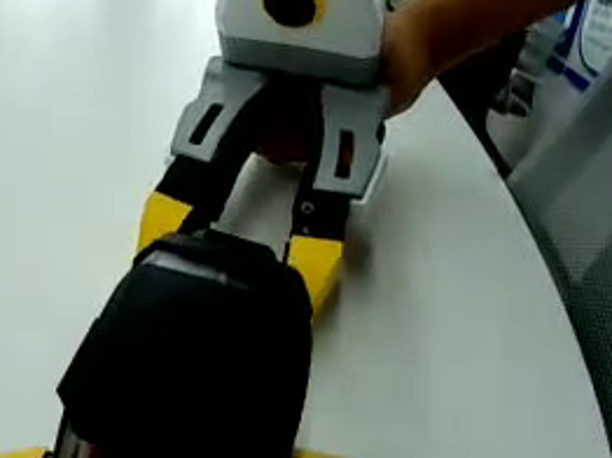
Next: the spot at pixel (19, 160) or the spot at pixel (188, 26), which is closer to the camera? the spot at pixel (19, 160)
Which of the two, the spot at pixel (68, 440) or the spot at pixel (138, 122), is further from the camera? the spot at pixel (138, 122)
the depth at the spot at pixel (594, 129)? about 37.1 cm
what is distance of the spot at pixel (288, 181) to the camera about 31.1 cm
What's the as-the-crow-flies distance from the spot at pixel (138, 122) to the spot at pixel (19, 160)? about 9.5 cm
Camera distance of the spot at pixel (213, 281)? about 9.0 cm
